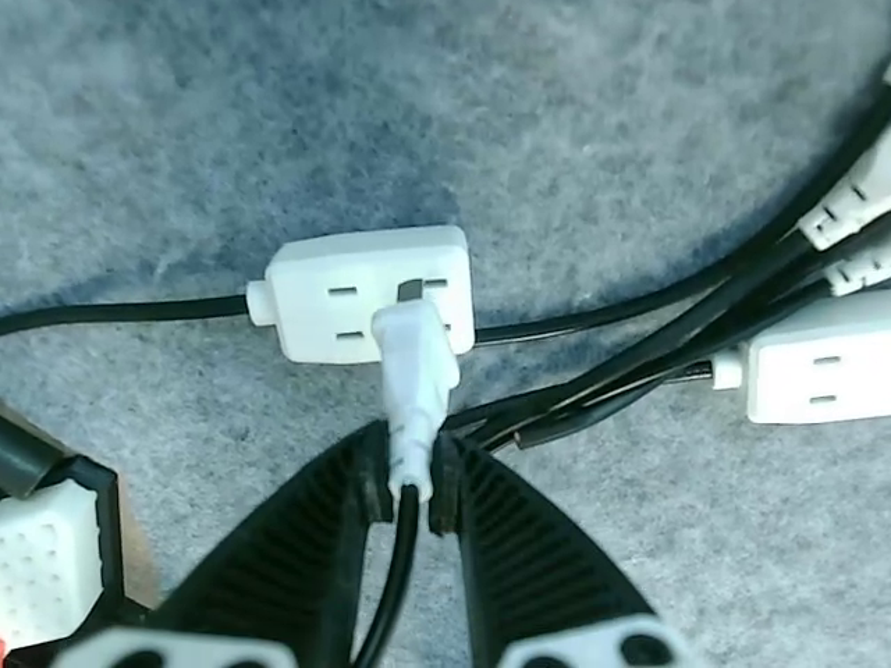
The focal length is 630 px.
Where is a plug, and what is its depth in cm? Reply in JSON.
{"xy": [415, 365], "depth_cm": 13.0}
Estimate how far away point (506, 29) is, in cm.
14.7
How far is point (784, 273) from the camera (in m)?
0.168
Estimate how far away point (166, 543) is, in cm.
21.8
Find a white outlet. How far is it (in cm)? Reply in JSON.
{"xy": [327, 295], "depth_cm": 15.7}
